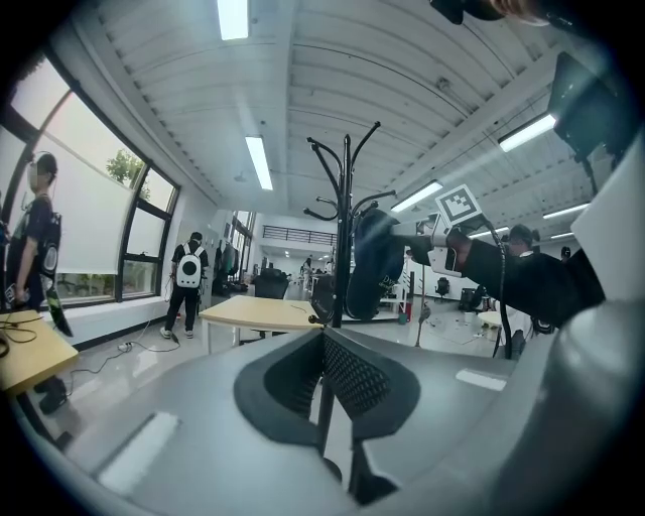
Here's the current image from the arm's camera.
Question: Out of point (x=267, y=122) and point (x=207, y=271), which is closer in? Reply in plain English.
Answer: Weighing point (x=267, y=122) against point (x=207, y=271) for camera distance, the nearer is point (x=267, y=122).

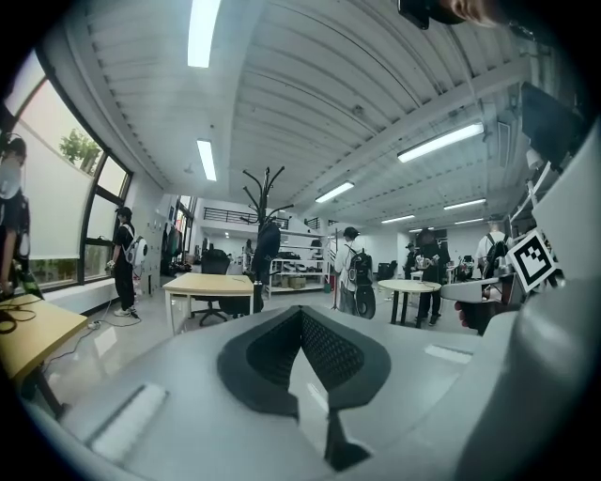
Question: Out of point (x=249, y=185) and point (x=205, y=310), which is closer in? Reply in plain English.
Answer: Weighing point (x=249, y=185) against point (x=205, y=310) for camera distance, the nearer is point (x=205, y=310).

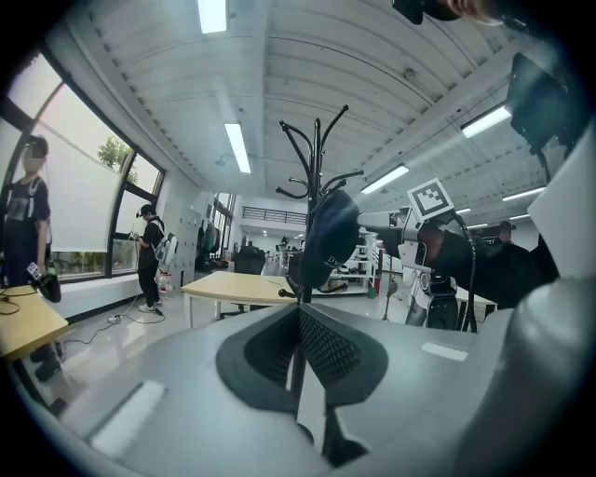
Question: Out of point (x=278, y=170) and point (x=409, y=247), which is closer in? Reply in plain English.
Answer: Weighing point (x=278, y=170) against point (x=409, y=247) for camera distance, the nearer is point (x=409, y=247).

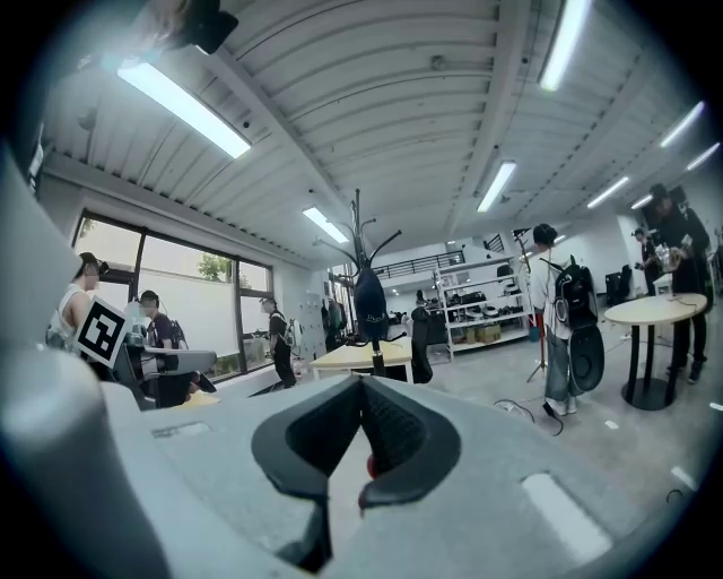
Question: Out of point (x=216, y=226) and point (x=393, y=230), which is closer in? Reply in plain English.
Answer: Weighing point (x=216, y=226) against point (x=393, y=230) for camera distance, the nearer is point (x=216, y=226).

